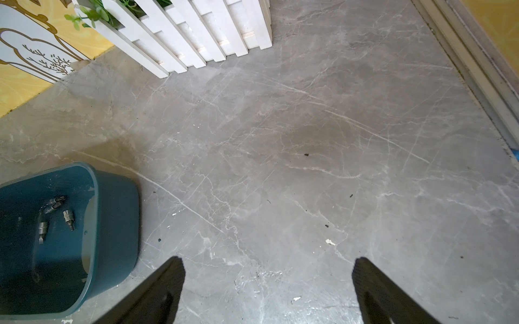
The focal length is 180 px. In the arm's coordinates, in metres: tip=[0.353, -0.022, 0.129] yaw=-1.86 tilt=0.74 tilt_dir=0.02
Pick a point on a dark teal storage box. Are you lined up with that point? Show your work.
Dark teal storage box: at (55, 273)
Spot straight below the gripper: (295, 235)
Offset right in the image ≈ -0.389 m
Offset up in the image ≈ -0.070 m
Image right, in the arm's axes = (cos(yaw), sin(yaw)) = (cos(-1.86), sin(-1.86)) = (-0.285, -0.958)
Image up, in the arm's axes = (-sin(yaw), cos(yaw)) = (0.958, -0.285)
Move = offset right * image right + offset up * image up = -0.389 * (-0.285, -0.958) + (-0.070) * (0.958, -0.285) = (0.044, 0.393) m
New position = tip + move = (0.353, -0.022) + (0.044, 0.393) = (0.397, 0.371) m
Distance to move = sqrt(0.044^2 + 0.393^2) = 0.395 m
Lined up (within 0.02 m)? 0.395 >= 0.02, so no
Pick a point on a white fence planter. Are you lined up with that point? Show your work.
White fence planter: at (190, 33)
Spot straight below the gripper: (295, 235)
Offset right in the image ≈ -0.126 m
Offset up in the image ≈ 0.242 m
Image right, in the arm's axes = (cos(yaw), sin(yaw)) = (cos(-1.86), sin(-1.86)) = (-0.285, -0.958)
Image up, in the arm's axes = (-sin(yaw), cos(yaw)) = (0.958, -0.285)
Move = offset right * image right + offset up * image up = -0.126 * (-0.285, -0.958) + 0.242 * (0.958, -0.285) = (0.268, 0.052) m
New position = tip + move = (0.353, -0.022) + (0.268, 0.052) = (0.621, 0.030) m
Distance to move = sqrt(0.268^2 + 0.052^2) = 0.273 m
Lined up (within 0.02 m)? 0.273 >= 0.02, so no
